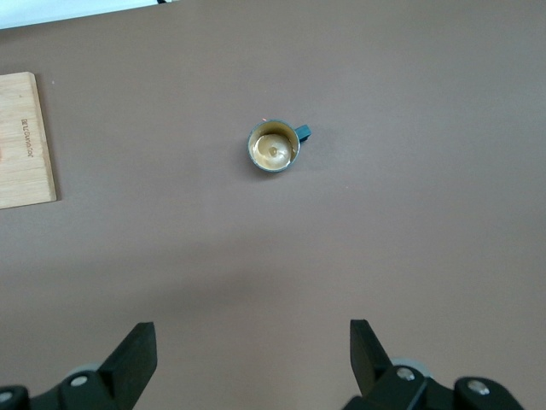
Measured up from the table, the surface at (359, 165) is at 0 centimeters.
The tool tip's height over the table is 46 centimeters.
